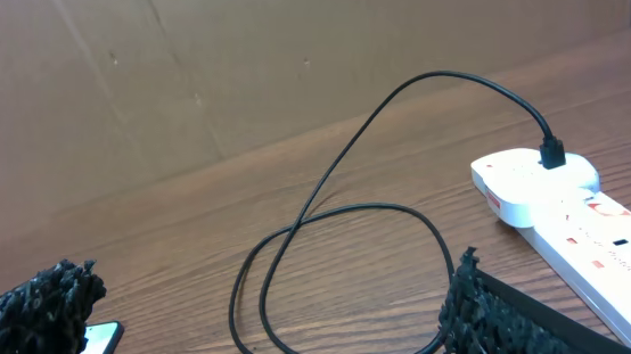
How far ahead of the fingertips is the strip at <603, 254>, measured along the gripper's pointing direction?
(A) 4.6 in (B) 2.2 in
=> A
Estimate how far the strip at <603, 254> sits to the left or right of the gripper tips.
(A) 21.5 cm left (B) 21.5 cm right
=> B
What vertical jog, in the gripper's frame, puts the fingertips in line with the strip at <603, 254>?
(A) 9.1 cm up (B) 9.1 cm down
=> B
